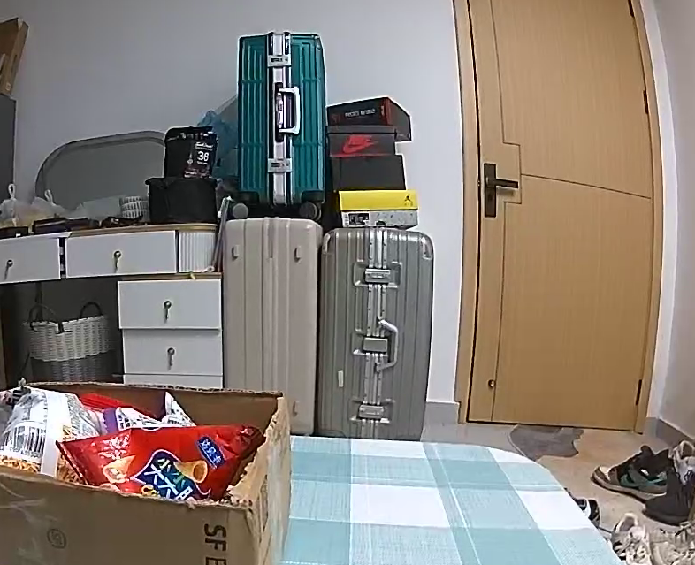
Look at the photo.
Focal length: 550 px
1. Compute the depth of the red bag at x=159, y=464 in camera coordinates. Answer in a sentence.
In this image, the depth of the red bag at x=159, y=464 is roughly 9.1 inches.
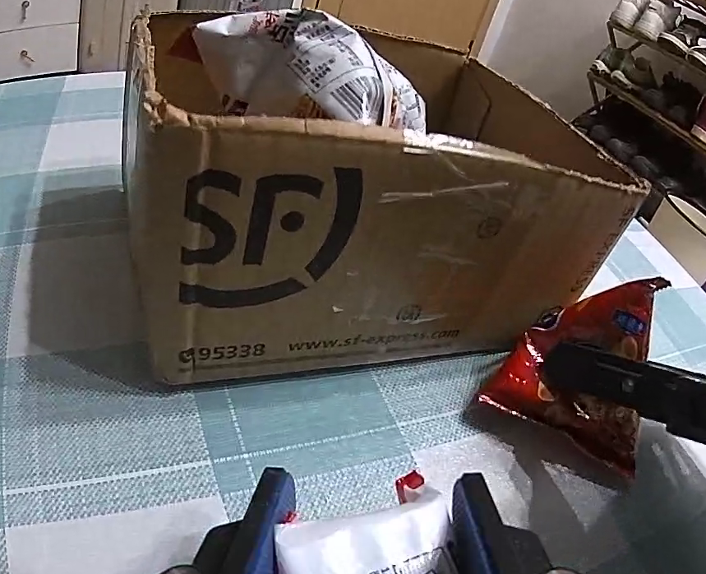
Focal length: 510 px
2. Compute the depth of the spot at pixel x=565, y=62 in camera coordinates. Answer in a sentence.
In this image, the depth of the spot at pixel x=565, y=62 is roughly 89.0 inches.
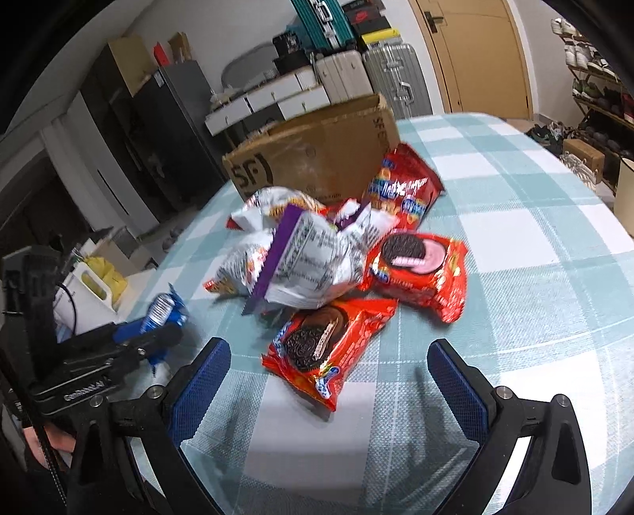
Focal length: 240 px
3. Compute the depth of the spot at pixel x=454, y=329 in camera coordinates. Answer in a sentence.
In this image, the depth of the spot at pixel x=454, y=329 is roughly 5.4 inches.
